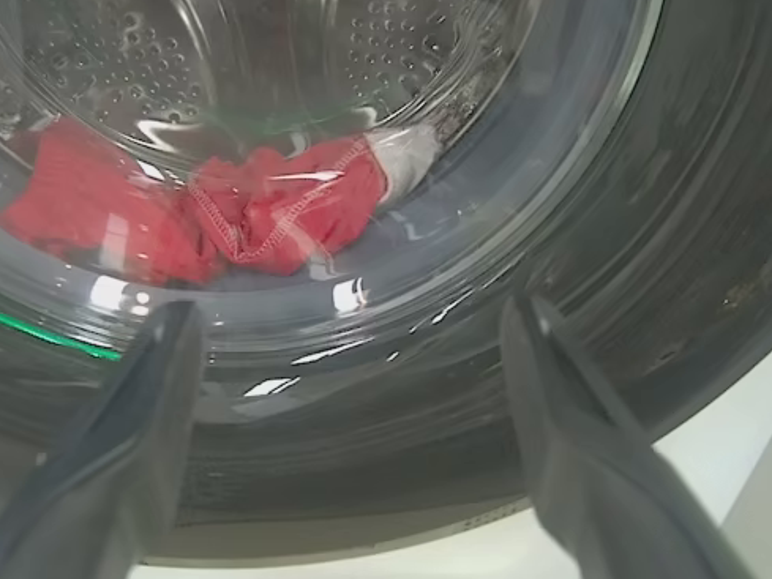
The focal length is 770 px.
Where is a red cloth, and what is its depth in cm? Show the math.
Position in the image: (93, 207)
Edge pixels: (34, 173), (219, 265)
Apparent span = √((219 − 34)² + (265 − 173)²) = 207 px
Physical span ≈ 9.5 cm
Distance = focal length × physical span / apparent span = 770 × 9.5 / 207 = 35.3 cm
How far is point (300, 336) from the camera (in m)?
0.345
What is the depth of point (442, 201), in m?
0.352
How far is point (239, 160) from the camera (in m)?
0.373
